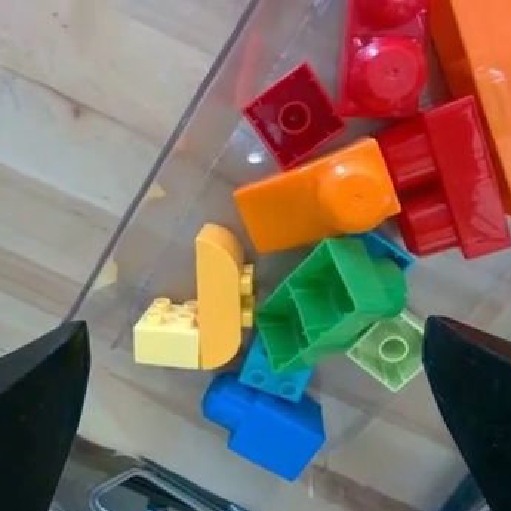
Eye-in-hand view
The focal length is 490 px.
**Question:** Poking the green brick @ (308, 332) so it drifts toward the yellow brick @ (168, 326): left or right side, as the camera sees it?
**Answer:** right

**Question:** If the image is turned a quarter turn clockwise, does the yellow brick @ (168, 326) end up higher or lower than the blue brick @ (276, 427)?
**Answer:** higher

